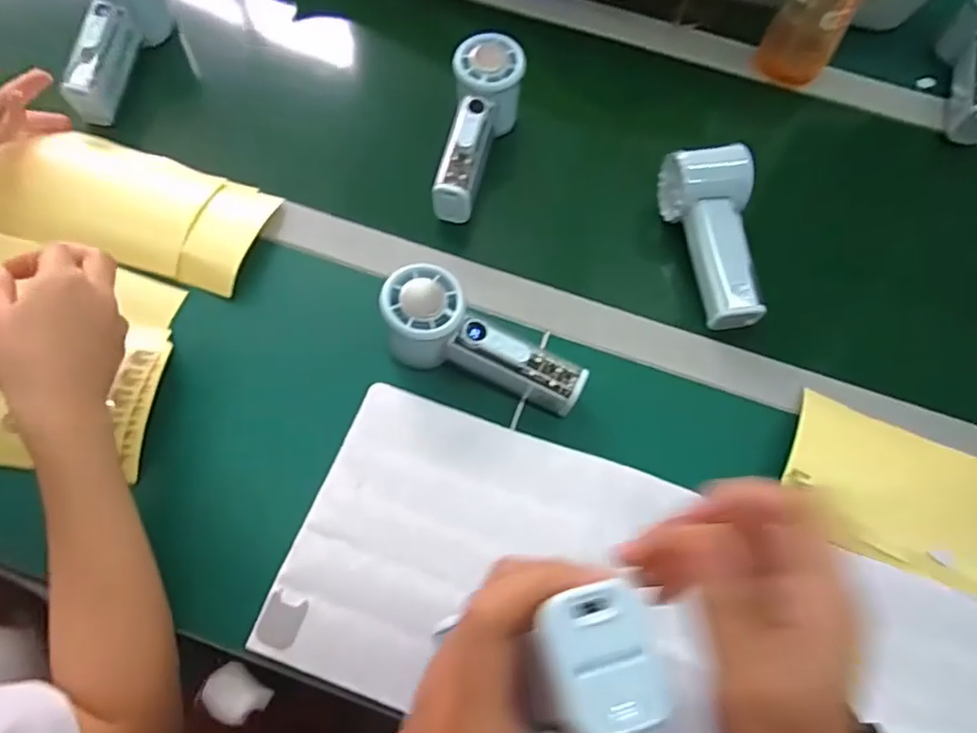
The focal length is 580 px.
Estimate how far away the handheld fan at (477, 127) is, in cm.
49.0
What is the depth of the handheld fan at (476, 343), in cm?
42.8
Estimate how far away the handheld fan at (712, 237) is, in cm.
47.1
